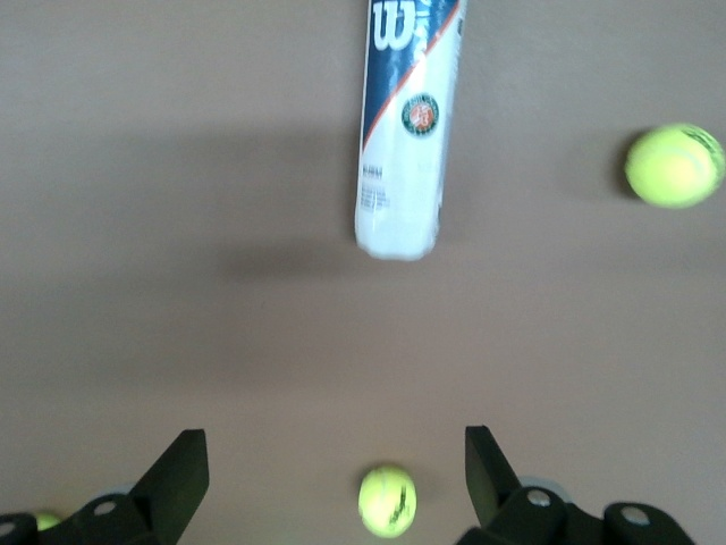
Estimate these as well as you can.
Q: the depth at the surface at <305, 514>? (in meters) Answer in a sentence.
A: The surface at <305, 514> appears at a camera distance of 0.573 meters.
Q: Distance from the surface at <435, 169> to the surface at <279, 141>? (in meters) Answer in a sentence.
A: The distance from the surface at <279, 141> to the surface at <435, 169> is 0.151 meters.
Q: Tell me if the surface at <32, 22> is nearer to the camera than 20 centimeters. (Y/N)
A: N.
